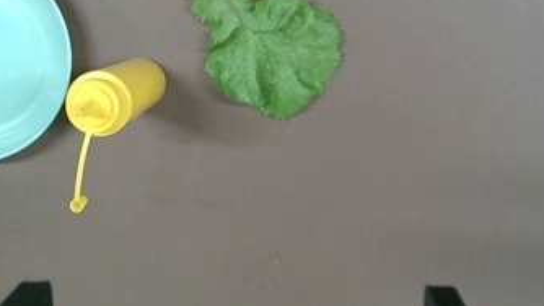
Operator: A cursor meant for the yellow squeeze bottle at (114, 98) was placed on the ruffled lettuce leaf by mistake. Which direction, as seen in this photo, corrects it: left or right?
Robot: left
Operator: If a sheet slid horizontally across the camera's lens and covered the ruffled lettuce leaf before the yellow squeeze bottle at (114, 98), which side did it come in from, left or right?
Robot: right
